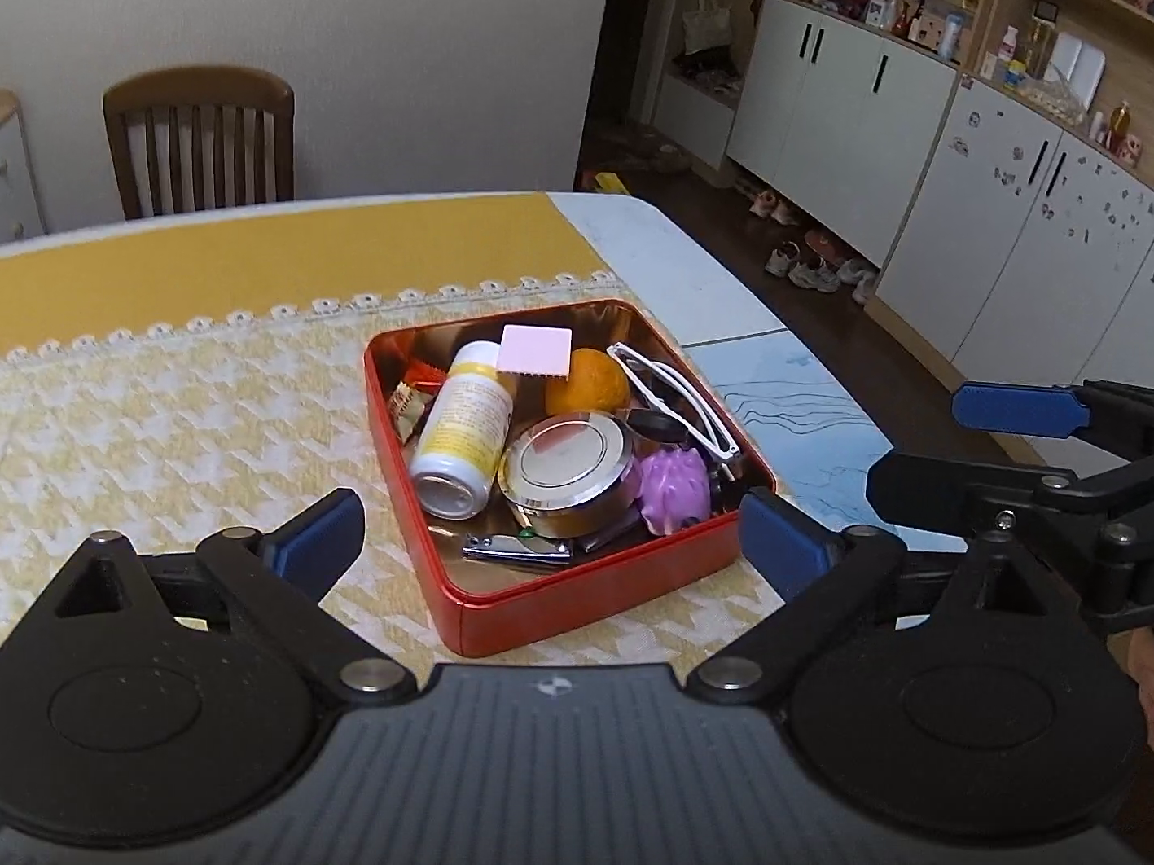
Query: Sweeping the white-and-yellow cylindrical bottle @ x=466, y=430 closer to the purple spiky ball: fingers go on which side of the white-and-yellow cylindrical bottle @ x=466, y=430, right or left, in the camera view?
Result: left
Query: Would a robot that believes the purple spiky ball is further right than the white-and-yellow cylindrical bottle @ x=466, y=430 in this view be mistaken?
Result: no
